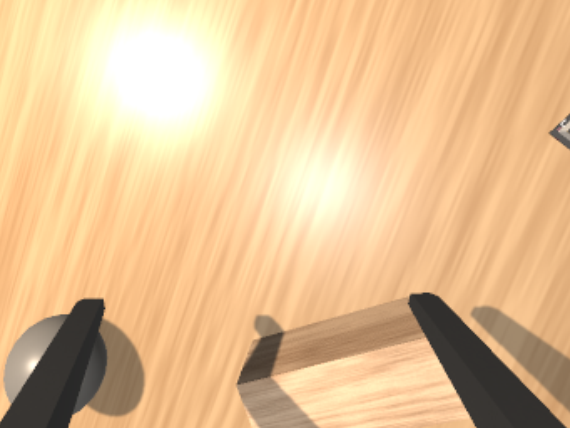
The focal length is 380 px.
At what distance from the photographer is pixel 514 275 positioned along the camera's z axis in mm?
166

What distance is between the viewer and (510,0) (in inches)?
5.89

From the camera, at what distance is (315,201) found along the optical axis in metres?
0.167

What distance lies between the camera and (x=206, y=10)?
0.513 feet

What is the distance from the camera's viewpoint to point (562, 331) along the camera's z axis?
0.168 metres

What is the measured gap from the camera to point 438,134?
0.159 metres

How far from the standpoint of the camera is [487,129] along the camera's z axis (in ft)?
0.518

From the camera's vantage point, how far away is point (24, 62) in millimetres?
166

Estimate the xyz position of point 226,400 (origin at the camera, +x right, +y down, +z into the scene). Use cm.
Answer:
(-3.1, 8.3, 18.5)
